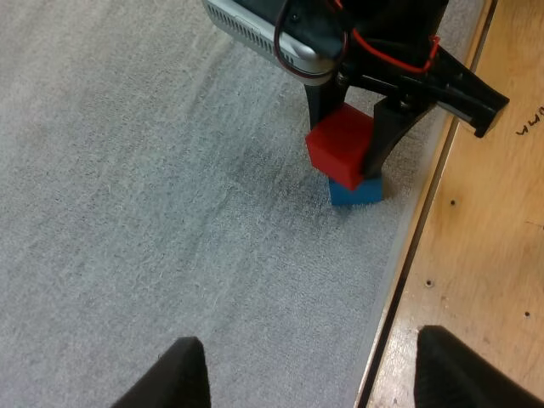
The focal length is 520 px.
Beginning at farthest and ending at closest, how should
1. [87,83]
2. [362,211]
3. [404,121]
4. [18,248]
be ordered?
[87,83] > [18,248] > [362,211] > [404,121]

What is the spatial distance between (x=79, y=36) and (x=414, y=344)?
17.54 inches

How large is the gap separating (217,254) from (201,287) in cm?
2.9

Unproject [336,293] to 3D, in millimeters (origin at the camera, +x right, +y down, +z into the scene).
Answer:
(40, 61, 390)

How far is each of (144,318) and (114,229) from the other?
0.085m

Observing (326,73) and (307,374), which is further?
(307,374)

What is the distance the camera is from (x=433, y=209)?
40.6 cm

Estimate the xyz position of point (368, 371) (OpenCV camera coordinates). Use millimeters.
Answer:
(60, 111, 365)

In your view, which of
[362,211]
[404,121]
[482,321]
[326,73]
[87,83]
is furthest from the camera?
[87,83]

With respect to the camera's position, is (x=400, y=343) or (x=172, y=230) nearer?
(x=400, y=343)

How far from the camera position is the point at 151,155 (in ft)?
1.531

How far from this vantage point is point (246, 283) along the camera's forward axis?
404mm

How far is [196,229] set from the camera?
0.429 m

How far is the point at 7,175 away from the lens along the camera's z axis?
48.0cm

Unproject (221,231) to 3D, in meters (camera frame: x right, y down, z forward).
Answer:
(-0.051, 0.015, 0.425)

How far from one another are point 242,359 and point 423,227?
0.558 ft

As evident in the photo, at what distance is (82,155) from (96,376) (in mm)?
200

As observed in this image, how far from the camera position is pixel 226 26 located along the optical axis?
0.270m

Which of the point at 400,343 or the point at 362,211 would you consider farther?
the point at 362,211

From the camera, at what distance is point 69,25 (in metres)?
0.549

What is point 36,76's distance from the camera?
52.6 cm

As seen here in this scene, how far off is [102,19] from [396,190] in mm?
360

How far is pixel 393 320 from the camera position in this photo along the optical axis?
377 millimetres
